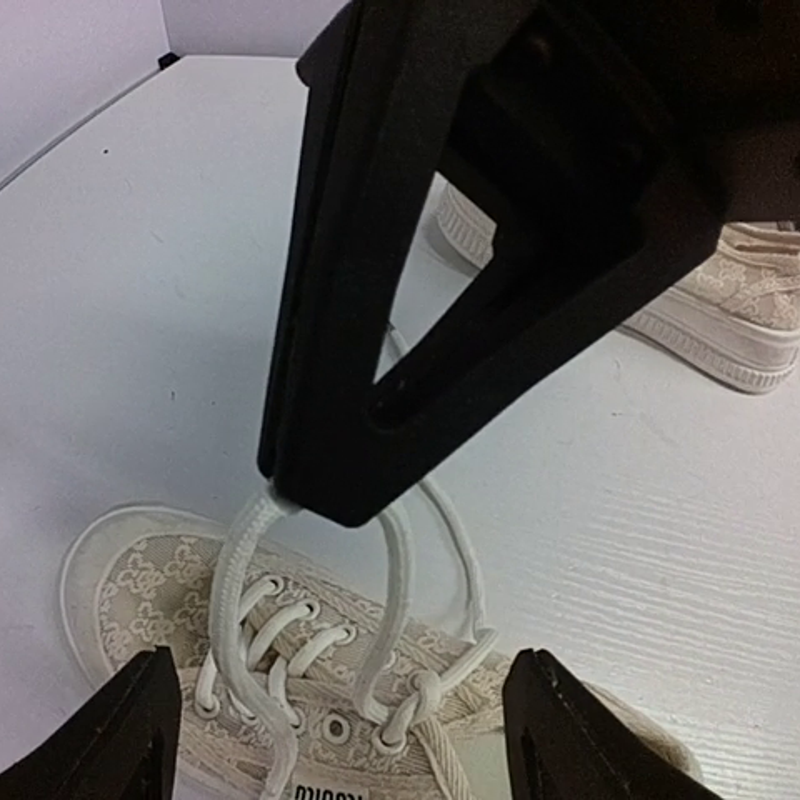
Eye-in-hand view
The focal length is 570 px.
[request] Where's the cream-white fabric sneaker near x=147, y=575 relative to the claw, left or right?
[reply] left
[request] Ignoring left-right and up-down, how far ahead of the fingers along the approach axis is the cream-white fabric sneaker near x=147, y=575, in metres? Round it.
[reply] 0.08
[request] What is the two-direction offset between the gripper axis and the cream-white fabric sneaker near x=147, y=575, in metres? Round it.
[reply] left by 0.07, then down by 0.06
